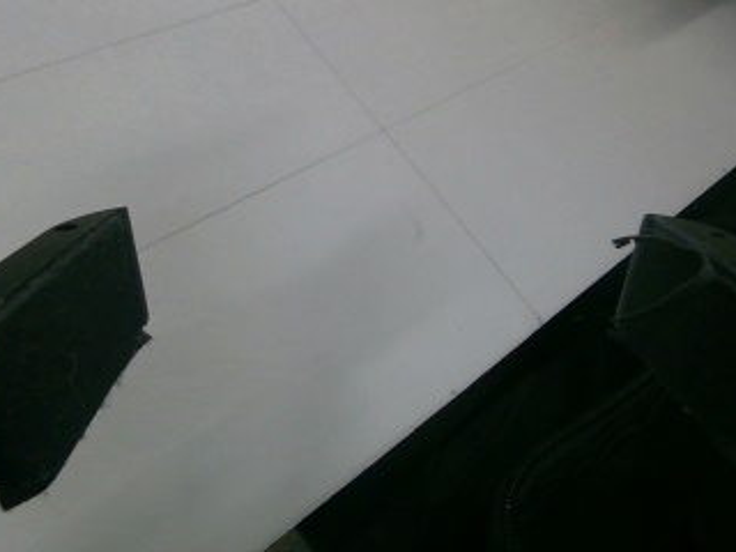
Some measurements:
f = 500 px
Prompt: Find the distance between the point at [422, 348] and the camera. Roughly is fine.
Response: Approximately 19 centimeters.

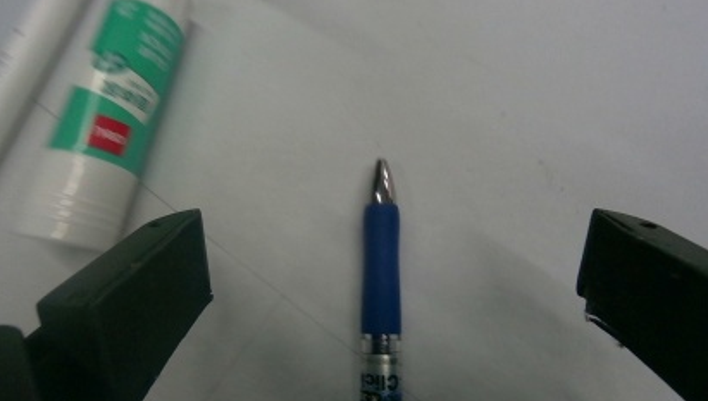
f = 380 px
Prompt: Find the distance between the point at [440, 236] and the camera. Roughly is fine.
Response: Approximately 12 centimeters.

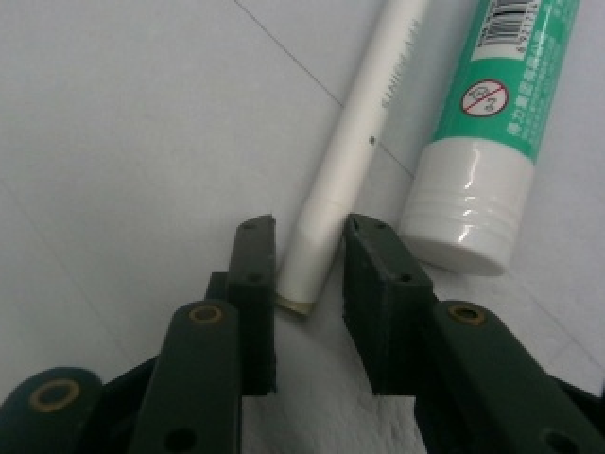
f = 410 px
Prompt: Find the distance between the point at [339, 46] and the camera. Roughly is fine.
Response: Approximately 13 centimeters.

